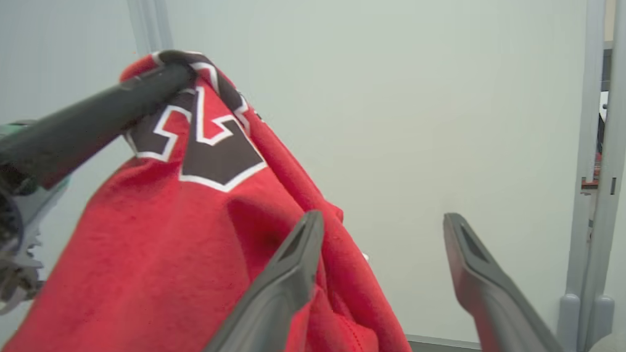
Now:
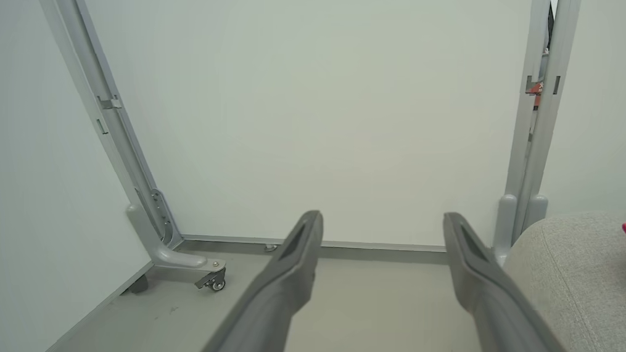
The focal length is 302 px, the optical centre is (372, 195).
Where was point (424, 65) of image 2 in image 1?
[475, 165]
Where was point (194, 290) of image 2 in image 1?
out of view
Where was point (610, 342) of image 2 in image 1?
out of view
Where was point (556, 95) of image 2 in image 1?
[614, 196]
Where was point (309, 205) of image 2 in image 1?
hidden
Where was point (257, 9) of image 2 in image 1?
[325, 116]
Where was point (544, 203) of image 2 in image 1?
[610, 305]
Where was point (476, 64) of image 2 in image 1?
[527, 164]
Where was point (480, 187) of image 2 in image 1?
[537, 284]
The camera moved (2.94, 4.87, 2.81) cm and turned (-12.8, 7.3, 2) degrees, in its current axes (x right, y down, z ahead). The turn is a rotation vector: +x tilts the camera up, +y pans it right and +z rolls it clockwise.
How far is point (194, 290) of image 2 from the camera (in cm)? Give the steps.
Match in image 1: out of view, so can't triangulate
Estimated depth ≈ 82.4 cm
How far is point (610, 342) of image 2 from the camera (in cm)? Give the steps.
Match in image 1: out of view, so can't triangulate
Estimated depth ≈ 26.1 cm
